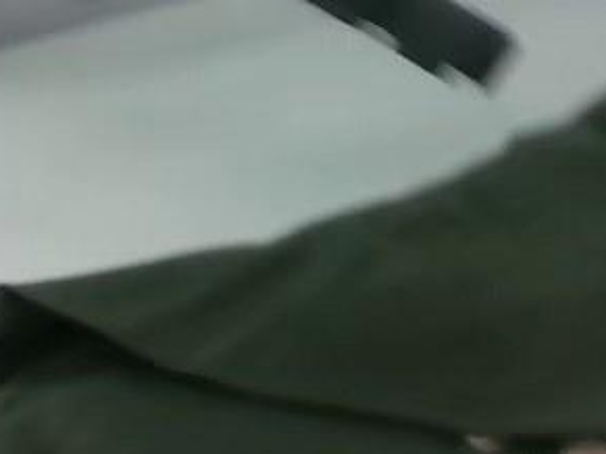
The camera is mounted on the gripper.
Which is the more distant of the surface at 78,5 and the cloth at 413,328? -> the surface at 78,5
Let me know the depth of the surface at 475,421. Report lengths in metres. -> approximately 0.404 metres
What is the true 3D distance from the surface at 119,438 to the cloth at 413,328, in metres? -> approximately 0.110 metres
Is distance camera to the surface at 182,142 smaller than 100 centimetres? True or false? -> true
